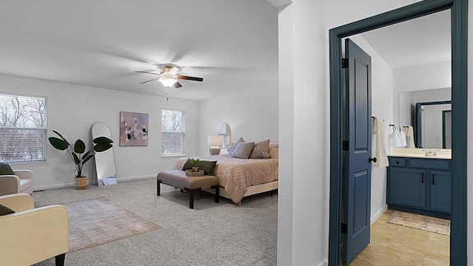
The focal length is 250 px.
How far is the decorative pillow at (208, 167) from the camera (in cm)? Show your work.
Edge pixels: (198, 165), (216, 165)
Real span ~ 33.0 cm
Apparent span = 216 - 198 = 18 px
Distance from the camera = focal length * real span / apparent span = 250 * 33.0 / 18 = 458.3 cm
